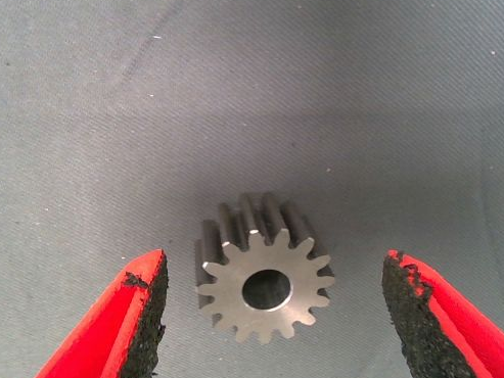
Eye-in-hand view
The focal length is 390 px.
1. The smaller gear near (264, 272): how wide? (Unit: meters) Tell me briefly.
A gripper closing on the smaller gear near (264, 272) needs an opening of about 0.042 m.
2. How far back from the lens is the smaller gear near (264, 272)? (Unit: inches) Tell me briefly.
The smaller gear near (264, 272) appears at a camera distance of 5.2 in.
